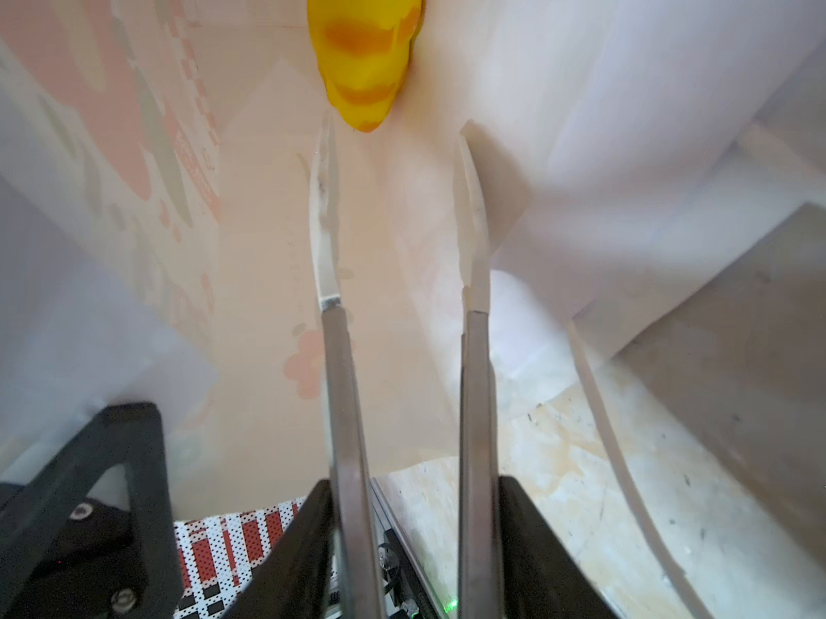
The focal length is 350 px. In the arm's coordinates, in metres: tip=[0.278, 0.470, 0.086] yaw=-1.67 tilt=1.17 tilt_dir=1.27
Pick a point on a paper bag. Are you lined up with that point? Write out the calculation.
Paper bag: at (606, 107)
Where the gripper would land if lowered vertically: (597, 431)
Error right in the picture ≈ -0.003 m
Error up in the picture ≈ 0.096 m
Picture right, in the arm's axes = (cos(yaw), sin(yaw)) = (cos(-1.67), sin(-1.67)) = (-0.099, -0.995)
Picture up, in the arm's axes = (-sin(yaw), cos(yaw)) = (0.995, -0.099)
Move = error right · picture right + error up · picture up = -0.003 · (-0.099, -0.995) + 0.096 · (0.995, -0.099) = (0.096, -0.007) m
New position = tip + move = (0.278, 0.470) + (0.096, -0.007) = (0.374, 0.463) m
Length of the move = √(0.096² + (-0.007)²) = 0.096 m
Lined up (within 0.02 m)? 0.096 ≥ 0.02, so no
